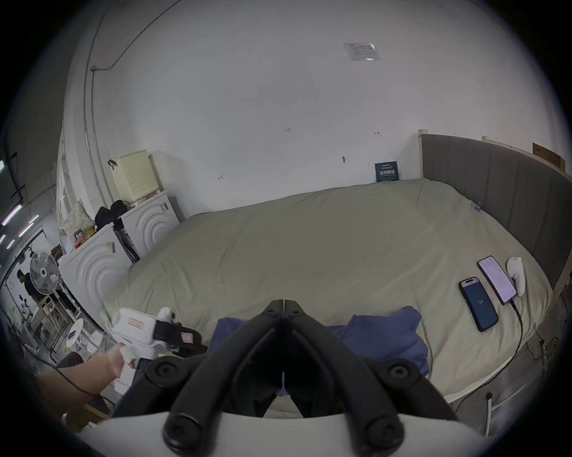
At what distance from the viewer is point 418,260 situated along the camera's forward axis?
37.2 cm

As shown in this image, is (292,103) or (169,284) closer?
(169,284)

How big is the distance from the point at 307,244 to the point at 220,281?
32.8 cm

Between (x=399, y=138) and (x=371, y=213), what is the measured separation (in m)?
0.740

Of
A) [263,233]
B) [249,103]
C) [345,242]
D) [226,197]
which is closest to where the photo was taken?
[345,242]

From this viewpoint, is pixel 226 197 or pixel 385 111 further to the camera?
pixel 226 197

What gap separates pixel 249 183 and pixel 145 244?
99.9 cm

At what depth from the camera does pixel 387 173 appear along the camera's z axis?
1040 mm

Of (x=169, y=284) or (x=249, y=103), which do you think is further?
(x=249, y=103)

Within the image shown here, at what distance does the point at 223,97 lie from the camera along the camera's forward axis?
0.971 metres

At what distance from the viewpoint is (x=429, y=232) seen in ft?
1.432

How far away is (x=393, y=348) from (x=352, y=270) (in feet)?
0.826

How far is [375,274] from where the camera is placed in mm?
393

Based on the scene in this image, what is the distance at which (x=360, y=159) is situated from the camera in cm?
104.1

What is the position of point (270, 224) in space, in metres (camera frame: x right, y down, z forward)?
(-0.077, -0.020, 0.825)

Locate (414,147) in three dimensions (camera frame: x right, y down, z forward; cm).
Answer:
(91.5, -58.0, 88.8)

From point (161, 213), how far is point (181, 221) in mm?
371

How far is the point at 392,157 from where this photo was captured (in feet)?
3.205

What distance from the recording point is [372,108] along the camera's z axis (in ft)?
2.767

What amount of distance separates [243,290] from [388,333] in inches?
15.42

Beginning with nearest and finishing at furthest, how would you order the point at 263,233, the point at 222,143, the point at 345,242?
the point at 345,242 < the point at 263,233 < the point at 222,143

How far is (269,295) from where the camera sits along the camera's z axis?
0.431 m

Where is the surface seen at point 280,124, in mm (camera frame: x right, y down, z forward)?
(-36, -720, 1029)
